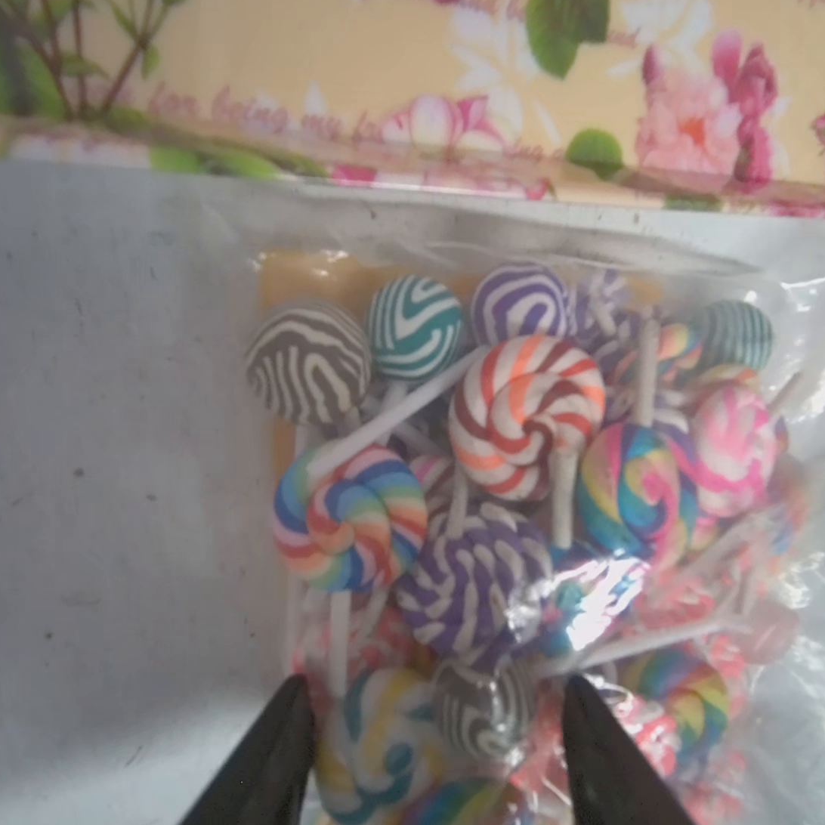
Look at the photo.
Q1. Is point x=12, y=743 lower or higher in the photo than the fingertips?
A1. lower

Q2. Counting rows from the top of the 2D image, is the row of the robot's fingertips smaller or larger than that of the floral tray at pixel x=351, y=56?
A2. larger

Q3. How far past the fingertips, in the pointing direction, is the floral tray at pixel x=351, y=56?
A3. about 3.7 cm

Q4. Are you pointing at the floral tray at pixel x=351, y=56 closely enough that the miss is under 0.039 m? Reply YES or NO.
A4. NO

